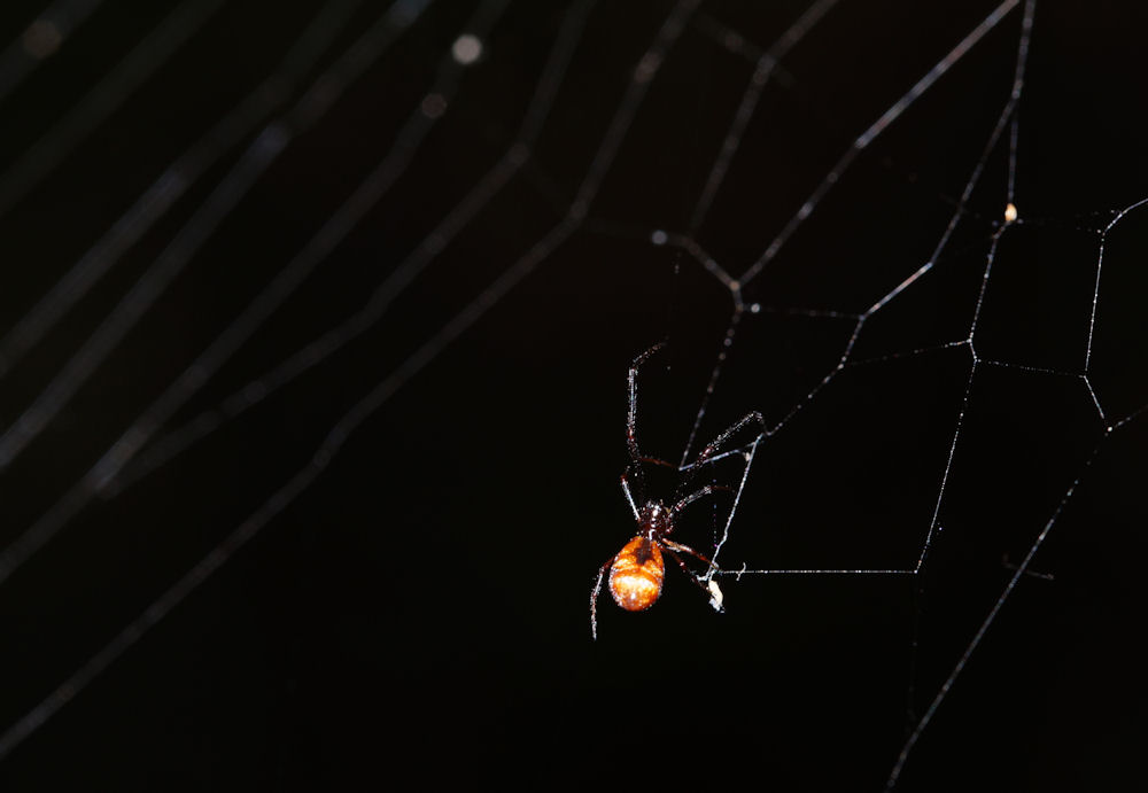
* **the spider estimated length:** 1.5 centimeters
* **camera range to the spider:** 6.4 centimeters
